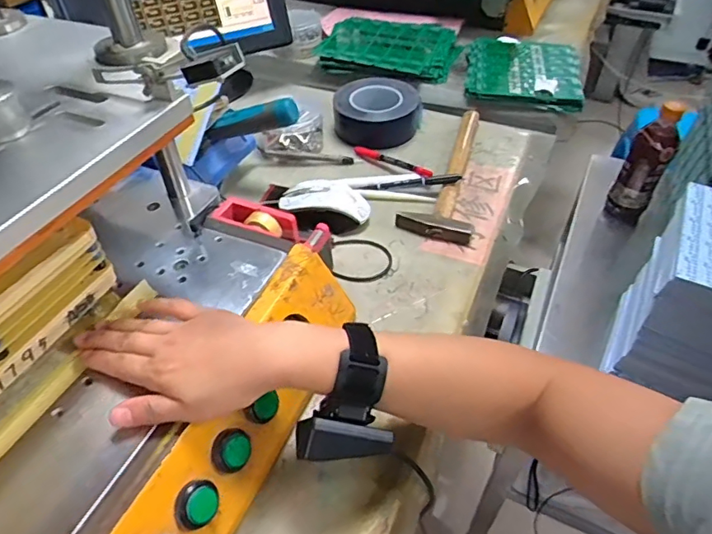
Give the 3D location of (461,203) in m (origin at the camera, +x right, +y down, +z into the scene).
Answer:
(0.142, -0.084, 0.681)

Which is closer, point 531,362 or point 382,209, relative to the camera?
point 531,362

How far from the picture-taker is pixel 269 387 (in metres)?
0.359

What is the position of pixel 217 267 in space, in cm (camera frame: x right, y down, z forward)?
(-13.4, 0.0, 49.2)

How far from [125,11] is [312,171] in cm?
34.6

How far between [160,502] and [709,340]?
51.2 centimetres

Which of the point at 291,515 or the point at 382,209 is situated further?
the point at 382,209

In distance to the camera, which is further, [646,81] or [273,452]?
[646,81]

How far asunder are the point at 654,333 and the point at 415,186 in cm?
33.4

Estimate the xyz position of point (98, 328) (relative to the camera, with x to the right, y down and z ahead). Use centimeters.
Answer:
(-21.3, 5.1, 42.0)

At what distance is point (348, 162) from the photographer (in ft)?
2.461

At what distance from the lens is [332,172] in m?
0.740

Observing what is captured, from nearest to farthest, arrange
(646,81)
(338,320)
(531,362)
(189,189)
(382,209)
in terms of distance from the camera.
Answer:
1. (531,362)
2. (338,320)
3. (189,189)
4. (382,209)
5. (646,81)

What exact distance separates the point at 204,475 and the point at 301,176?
18.32 inches

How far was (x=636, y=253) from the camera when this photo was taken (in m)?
0.778

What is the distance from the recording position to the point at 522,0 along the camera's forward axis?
1010 millimetres

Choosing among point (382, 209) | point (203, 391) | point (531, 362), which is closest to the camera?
point (203, 391)

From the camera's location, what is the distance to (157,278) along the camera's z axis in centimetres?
48.6

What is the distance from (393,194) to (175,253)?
0.300 metres

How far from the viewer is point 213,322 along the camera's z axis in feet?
1.286

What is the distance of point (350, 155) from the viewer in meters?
0.774

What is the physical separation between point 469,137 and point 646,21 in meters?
1.087

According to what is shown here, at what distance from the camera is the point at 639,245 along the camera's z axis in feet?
2.569
